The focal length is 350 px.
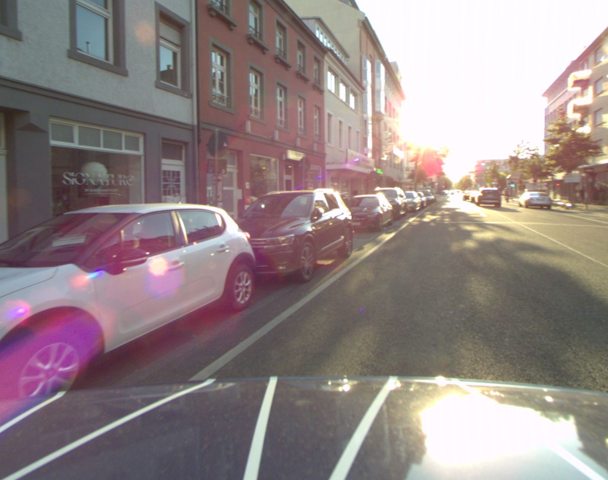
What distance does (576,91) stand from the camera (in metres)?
42.9

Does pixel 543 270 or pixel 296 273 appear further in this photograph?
pixel 543 270

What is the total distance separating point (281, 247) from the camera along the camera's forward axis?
592 centimetres

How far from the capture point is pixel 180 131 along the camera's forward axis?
935 cm

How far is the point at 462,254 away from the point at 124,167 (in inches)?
362

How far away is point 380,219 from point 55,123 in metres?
11.2

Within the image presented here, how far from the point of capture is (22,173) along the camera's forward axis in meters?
5.89

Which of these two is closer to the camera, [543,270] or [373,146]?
[543,270]

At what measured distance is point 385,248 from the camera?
35.7 feet

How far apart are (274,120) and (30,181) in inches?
458

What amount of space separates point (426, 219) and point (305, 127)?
8.59m

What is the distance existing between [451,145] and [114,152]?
34575mm

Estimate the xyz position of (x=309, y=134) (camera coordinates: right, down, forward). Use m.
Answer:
(0.21, -5.63, 18.42)

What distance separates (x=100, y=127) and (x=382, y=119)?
32.6 m

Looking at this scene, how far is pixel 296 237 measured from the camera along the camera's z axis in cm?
607

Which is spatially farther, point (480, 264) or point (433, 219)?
point (433, 219)

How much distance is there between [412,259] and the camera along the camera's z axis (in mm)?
9188

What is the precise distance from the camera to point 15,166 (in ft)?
19.0

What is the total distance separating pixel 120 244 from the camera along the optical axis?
3.15m

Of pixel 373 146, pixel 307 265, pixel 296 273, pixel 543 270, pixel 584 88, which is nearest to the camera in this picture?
pixel 296 273

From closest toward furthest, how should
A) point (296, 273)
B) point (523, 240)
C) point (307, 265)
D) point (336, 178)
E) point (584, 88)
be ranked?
1. point (296, 273)
2. point (307, 265)
3. point (523, 240)
4. point (336, 178)
5. point (584, 88)

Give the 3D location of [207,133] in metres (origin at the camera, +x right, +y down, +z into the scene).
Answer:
(-3.02, -3.27, 10.39)

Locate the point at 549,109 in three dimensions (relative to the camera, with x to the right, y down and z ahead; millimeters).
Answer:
(36412, -19725, 54587)
